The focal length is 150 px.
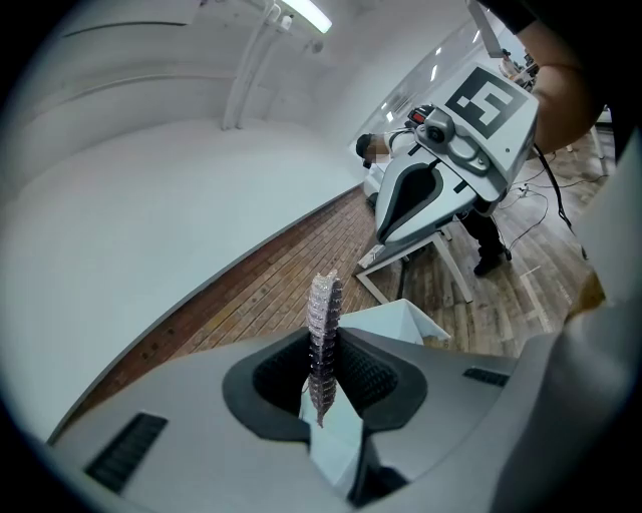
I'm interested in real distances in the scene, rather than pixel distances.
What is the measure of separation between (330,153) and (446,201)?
2.675 m

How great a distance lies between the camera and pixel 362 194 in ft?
8.824

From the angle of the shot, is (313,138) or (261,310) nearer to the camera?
(261,310)

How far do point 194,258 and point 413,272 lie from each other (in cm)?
241.8

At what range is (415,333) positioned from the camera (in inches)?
23.75

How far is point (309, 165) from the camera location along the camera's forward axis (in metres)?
1.681

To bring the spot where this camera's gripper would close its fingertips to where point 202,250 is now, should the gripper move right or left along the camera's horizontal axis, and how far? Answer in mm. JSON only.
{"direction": "left", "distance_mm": 628}

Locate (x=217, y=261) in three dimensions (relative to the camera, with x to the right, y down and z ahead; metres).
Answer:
(-0.542, 0.029, 0.708)

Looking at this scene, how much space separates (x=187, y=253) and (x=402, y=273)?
2419 millimetres

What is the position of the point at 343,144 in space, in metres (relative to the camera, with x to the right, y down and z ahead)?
(0.452, -2.175, 2.568)

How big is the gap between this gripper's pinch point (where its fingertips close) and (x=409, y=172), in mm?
168

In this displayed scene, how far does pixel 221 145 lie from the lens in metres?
1.088

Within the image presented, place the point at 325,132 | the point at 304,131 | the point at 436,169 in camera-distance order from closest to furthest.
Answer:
the point at 436,169 → the point at 304,131 → the point at 325,132

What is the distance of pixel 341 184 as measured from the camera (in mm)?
1937

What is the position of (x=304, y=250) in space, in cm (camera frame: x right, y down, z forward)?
(-13.6, -3.9, 127.7)

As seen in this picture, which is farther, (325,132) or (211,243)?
(325,132)

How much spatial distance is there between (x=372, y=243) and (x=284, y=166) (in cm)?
128.4

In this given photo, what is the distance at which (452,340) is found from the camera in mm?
893

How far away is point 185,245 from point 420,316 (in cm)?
121.3

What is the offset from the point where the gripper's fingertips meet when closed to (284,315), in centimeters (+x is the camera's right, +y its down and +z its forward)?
(-24.0, 33.2, 81.7)

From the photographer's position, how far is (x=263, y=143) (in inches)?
56.26

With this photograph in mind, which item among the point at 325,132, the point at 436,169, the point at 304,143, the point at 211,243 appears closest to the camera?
the point at 436,169

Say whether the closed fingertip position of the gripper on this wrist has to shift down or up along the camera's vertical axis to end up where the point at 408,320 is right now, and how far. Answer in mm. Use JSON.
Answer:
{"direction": "down", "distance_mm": 241}

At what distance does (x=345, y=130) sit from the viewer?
234.7 cm

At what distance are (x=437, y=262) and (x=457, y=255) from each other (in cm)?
28.6

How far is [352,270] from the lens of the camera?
1496 mm

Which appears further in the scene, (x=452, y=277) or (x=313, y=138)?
(x=313, y=138)
